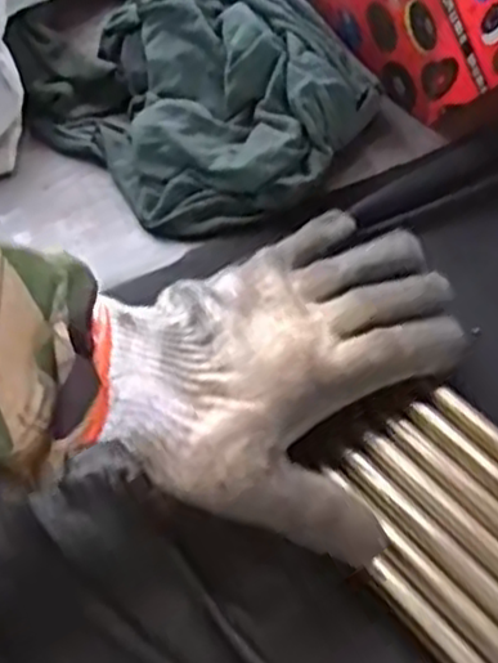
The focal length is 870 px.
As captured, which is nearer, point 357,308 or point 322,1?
point 357,308

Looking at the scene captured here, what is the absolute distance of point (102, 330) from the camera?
0.35 metres

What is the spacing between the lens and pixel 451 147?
54.4 centimetres

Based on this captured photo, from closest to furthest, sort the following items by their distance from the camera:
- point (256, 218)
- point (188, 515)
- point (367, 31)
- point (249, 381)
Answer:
point (249, 381) → point (188, 515) → point (256, 218) → point (367, 31)

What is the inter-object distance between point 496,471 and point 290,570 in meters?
0.11

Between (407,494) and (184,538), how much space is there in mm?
103

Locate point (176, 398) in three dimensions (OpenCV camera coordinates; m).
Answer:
(-0.029, 0.027, 0.360)

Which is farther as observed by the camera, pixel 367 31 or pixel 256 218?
pixel 367 31

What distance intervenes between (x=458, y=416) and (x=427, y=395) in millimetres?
17

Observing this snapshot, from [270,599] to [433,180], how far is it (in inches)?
10.35

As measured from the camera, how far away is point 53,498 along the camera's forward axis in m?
0.41

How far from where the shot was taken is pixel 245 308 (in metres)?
0.39

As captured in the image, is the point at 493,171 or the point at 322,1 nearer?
the point at 493,171

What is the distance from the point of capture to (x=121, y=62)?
0.56 m

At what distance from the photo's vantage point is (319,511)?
0.36 metres

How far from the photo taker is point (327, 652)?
1.242ft

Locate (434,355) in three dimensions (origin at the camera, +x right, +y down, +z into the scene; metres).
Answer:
(0.089, 0.012, 0.416)

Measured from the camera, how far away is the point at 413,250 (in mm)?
446

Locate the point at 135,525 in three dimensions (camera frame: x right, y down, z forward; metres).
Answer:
(-0.051, 0.088, 0.410)

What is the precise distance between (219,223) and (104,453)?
0.15 metres

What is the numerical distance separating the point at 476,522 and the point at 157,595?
0.474 feet

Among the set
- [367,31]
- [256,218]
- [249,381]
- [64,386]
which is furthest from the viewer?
[367,31]

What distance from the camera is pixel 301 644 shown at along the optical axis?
382 mm
